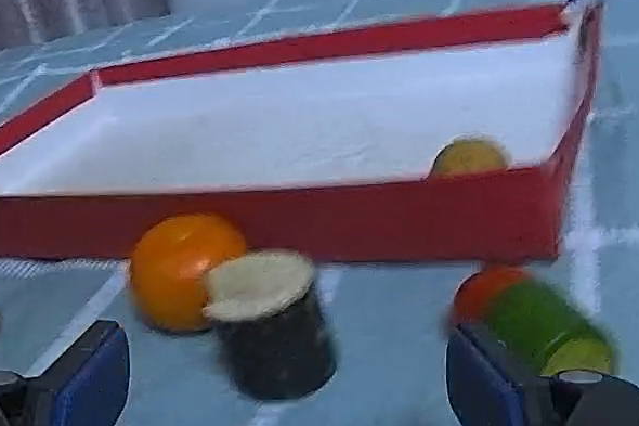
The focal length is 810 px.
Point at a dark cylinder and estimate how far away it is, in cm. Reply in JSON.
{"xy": [277, 324], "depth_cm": 21.9}
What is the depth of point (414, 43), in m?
0.439
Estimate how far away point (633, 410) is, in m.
0.083
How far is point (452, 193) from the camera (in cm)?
25.5
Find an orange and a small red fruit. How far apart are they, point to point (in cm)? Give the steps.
Orange: at (182, 284), depth: about 26.2 cm
Small red fruit: at (488, 289), depth: about 21.9 cm
Offset in the image plane: about 9.1 cm
Depth offset = 26.2 - 21.9 = 4.3 cm
Distance = sqrt(offset in the image plane^2 + depth offset^2) = sqrt(9.1^2 + 4.3^2) = 10.1 cm
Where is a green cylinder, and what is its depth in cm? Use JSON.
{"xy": [548, 327], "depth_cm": 18.6}
